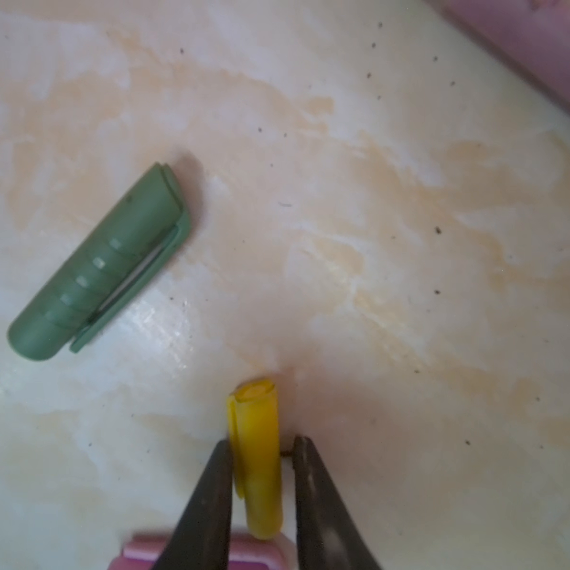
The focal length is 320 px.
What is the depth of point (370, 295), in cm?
8.7
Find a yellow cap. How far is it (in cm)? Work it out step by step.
Position in the image: (255, 417)
Edge pixels: (251, 380), (257, 537)
Span in pixels = √((257 − 251)² + (537 − 380)²) = 157 px
True span ≈ 4.4 cm
Distance from the camera = focal length × true span ÷ span in pixels = 320 × 4.4 ÷ 157 = 9.0 cm
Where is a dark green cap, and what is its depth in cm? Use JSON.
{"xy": [101, 263], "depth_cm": 7.7}
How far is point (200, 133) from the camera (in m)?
0.08
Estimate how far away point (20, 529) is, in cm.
10.5
